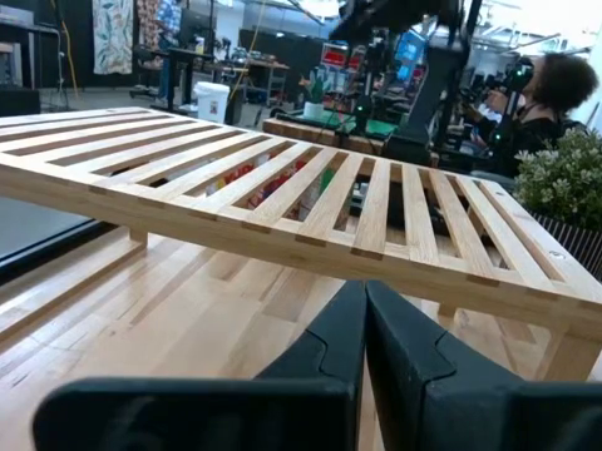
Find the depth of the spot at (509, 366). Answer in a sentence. I'd say 15.3 inches.
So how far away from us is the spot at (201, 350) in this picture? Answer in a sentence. I'd say 14.3 inches.
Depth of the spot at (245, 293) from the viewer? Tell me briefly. Roughly 17.9 inches from the viewpoint.
